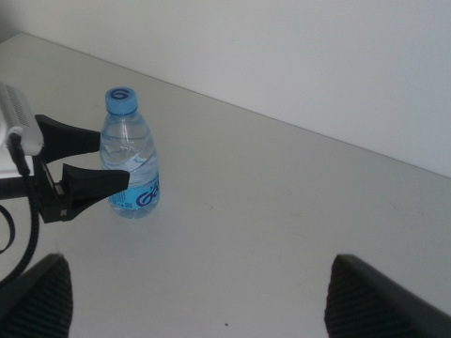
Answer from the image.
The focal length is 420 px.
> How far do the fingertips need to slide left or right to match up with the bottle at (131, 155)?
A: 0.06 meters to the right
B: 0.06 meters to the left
B
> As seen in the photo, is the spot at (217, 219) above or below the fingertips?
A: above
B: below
A
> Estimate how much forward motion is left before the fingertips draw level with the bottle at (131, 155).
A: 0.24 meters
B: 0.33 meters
B
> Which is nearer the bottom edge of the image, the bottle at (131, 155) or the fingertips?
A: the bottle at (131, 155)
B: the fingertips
B
